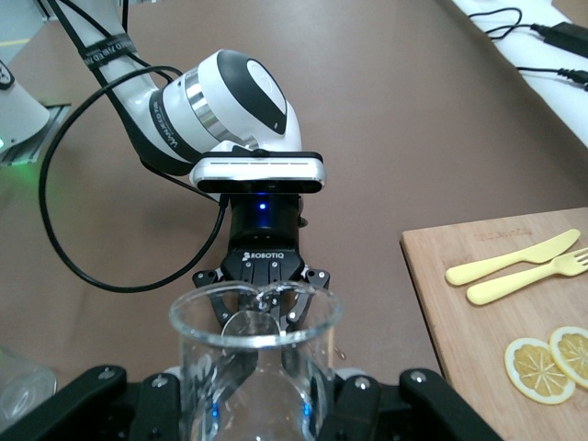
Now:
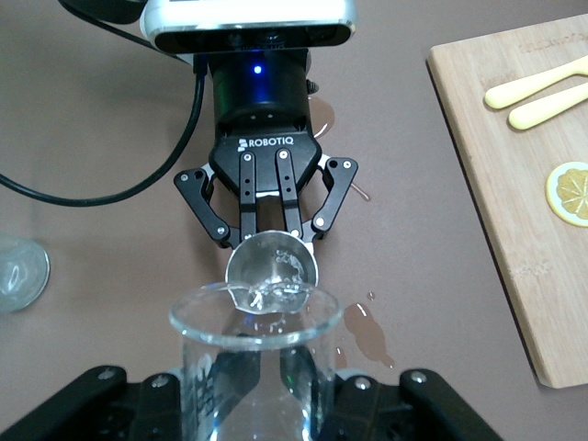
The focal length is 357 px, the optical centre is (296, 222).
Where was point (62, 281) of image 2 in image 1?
hidden
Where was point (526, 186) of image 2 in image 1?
[486, 357]
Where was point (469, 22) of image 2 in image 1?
[435, 214]
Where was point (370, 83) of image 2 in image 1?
[353, 256]
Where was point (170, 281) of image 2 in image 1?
hidden
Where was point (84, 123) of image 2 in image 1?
[121, 271]
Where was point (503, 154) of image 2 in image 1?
[463, 326]
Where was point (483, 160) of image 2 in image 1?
[445, 330]
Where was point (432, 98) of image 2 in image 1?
[404, 272]
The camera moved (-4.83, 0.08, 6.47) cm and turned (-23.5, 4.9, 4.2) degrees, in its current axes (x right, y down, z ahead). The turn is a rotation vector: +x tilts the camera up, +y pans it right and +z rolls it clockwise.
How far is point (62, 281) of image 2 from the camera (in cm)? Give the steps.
In image 1: hidden, so can't triangulate
Depth ≈ 33.9 cm
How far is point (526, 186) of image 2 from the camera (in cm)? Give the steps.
In image 1: (486, 357)
Lens distortion: small
With the camera's turn undone = (486, 357) rotated by (23.5, -4.9, -4.2) degrees = (442, 191)
Shift in x = 442 - 526 = -84 px
Pixels from centre = 442 - 296 = 146 px
Depth = (focal length · move right - pixels from centre · move ahead) / shift = (357 · (-4.83) - 146 · 6.47) / (-84) = (-1724.31 - 944.62) / (-84) = -2668.93 / (-84) = 31.8 cm
